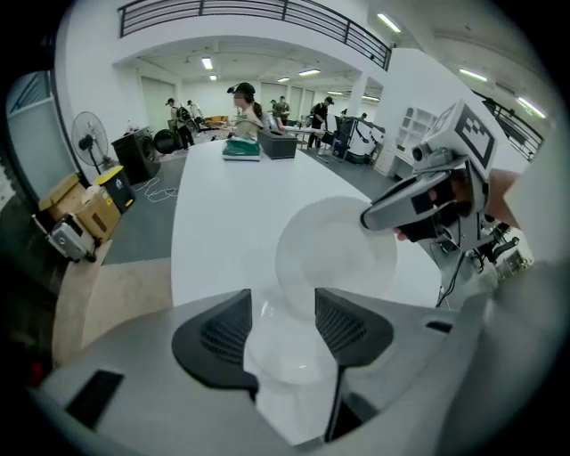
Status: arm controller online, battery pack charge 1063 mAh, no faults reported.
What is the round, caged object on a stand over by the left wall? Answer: An electric fan.
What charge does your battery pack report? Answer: 1063 mAh
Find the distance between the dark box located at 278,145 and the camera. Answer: Roughly 51.6 cm.
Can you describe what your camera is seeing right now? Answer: A gripper and a second hand-held gripper are working with white dishes over a long white table, in a bright, large room with several people in the background.
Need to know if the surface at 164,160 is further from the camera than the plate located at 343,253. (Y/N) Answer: Y
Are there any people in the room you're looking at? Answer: Yes, several.
